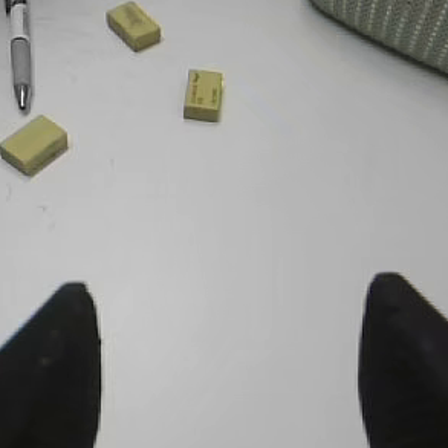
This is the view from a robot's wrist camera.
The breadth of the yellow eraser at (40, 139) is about 3.3 cm.
